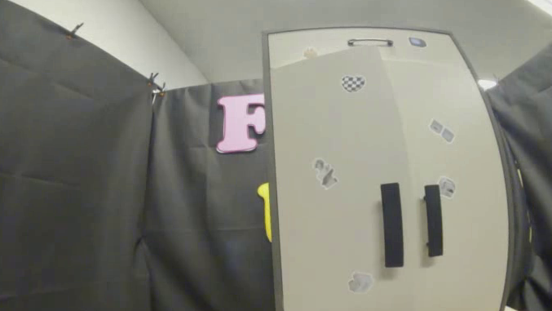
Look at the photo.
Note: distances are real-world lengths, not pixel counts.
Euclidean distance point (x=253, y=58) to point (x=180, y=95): 1.76 metres
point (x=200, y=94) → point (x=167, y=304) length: 1.22 metres
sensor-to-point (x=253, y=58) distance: 2.85 metres
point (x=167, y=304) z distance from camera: 0.93 metres
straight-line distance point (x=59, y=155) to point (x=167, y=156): 0.55 metres
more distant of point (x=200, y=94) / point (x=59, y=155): Point (x=200, y=94)
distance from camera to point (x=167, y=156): 1.20 metres
